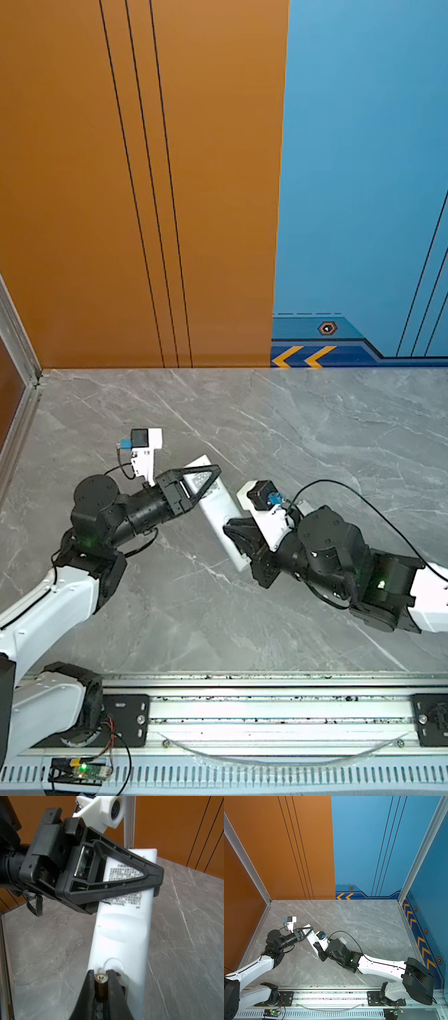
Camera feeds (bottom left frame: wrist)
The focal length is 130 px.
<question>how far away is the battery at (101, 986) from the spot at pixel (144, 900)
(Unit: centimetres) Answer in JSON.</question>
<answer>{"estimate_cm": 6.8}</answer>
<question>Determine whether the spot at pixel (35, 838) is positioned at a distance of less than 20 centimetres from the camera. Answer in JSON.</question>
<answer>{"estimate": true}</answer>
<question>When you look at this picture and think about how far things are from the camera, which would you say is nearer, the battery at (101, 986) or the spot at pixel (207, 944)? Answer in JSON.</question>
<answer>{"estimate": "battery at (101, 986)"}</answer>
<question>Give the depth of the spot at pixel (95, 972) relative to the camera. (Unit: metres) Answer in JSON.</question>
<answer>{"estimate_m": 0.102}</answer>
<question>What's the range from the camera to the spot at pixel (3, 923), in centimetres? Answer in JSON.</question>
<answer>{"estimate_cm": 41.8}</answer>
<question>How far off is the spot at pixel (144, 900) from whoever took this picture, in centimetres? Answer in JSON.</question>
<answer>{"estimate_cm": 10.8}</answer>
